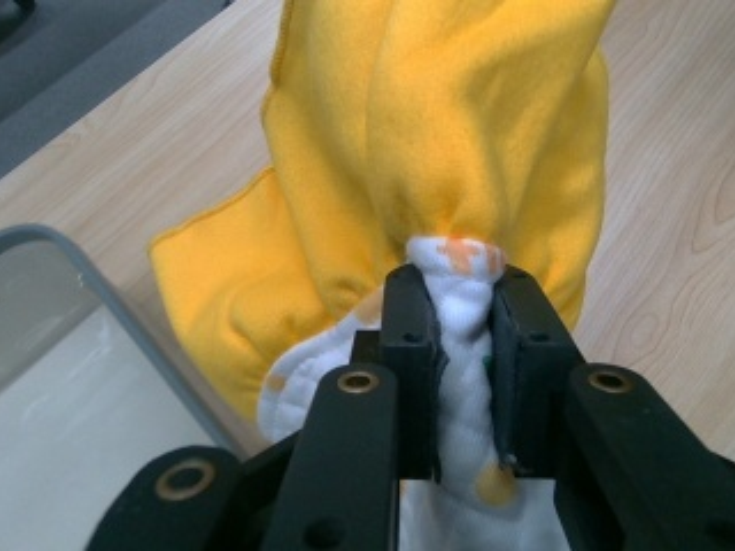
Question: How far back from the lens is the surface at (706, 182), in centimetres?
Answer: 32cm

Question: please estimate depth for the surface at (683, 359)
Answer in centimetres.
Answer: 28cm

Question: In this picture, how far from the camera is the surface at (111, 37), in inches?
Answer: 57in

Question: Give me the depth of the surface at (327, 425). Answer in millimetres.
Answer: 63mm

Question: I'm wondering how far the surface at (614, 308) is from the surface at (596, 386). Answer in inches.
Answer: 10in

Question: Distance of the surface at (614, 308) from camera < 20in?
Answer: Yes

